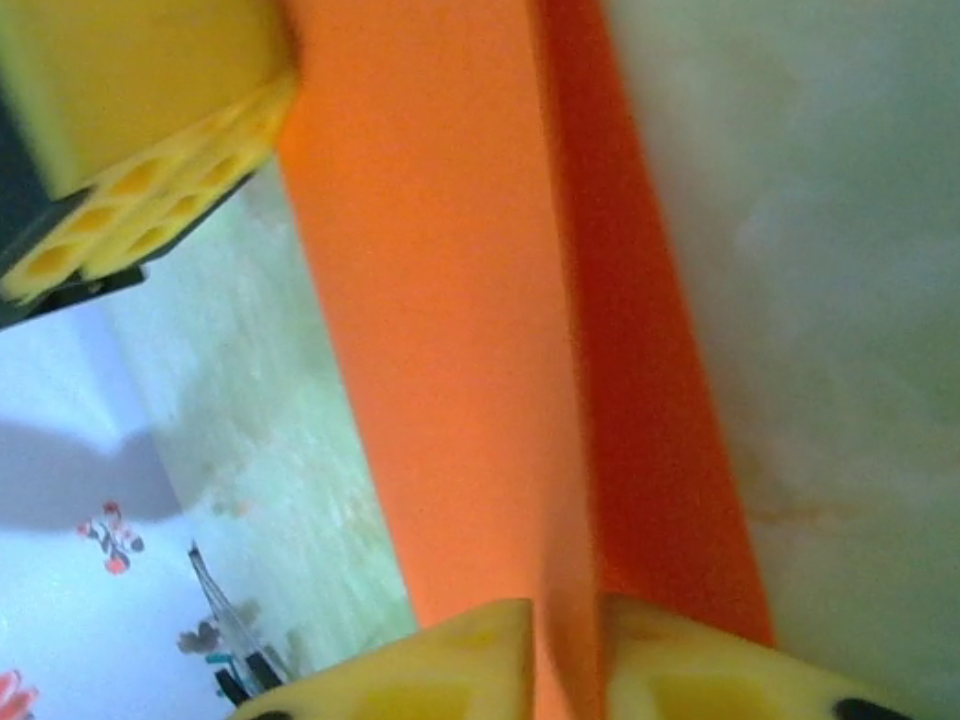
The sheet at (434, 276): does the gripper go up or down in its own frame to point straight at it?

up

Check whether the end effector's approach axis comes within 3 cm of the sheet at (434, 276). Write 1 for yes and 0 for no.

0

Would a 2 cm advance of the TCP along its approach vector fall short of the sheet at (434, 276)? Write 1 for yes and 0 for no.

1

